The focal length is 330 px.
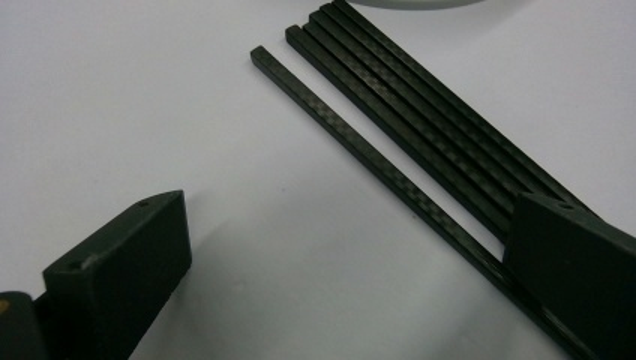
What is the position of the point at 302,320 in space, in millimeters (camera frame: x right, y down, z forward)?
(-4, 39, 90)

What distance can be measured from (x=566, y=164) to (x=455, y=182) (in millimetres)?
43

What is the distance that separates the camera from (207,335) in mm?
88

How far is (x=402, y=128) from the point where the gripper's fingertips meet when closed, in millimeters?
32

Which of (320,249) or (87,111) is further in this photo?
(87,111)

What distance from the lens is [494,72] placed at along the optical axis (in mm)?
130

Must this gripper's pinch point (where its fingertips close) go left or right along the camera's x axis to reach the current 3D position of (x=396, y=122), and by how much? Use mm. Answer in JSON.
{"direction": "right", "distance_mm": 18}

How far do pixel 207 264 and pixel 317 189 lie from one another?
41mm

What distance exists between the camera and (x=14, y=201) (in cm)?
10.5

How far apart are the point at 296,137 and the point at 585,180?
0.100m

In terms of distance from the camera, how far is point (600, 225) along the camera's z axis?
2.55 inches

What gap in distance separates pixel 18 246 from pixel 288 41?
117 millimetres

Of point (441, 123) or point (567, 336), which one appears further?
point (441, 123)

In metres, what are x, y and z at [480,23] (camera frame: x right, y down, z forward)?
(0.072, -0.070, 0.143)

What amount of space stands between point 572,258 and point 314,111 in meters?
0.085

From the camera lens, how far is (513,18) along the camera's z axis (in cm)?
14.5

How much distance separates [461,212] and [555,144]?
0.047 meters

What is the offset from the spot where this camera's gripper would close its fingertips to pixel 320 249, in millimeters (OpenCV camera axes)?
(-9, 13, -15)

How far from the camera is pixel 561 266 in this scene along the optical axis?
6.9 centimetres

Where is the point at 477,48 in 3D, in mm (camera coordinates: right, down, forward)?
(67, -55, 136)

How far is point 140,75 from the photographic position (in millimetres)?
129

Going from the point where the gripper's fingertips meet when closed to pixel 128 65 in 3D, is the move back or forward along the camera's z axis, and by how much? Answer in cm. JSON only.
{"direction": "forward", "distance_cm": 1.8}

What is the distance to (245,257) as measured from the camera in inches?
3.83

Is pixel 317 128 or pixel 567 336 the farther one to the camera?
pixel 317 128

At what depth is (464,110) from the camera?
11.7 centimetres
